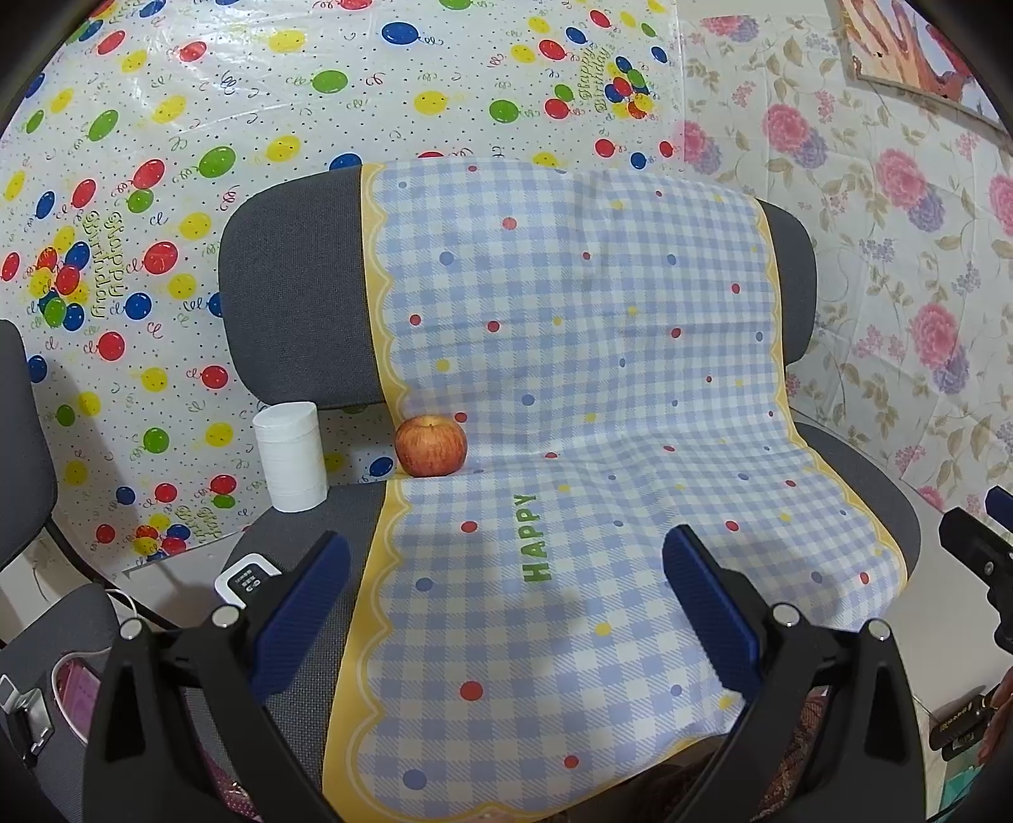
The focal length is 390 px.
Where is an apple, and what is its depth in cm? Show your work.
Location: (430, 444)
Endpoints: (394, 446), (466, 446)
Size in the image = 466 − 394 = 72 px
True size ≈ 8.2 cm
Depth = focal length × true size / size in the image = 390 × 8.2 / 72 = 44.4 cm
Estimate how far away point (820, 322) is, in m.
0.55
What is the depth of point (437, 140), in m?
0.45
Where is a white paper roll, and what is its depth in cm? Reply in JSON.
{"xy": [286, 430], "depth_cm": 34.8}
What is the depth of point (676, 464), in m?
0.43
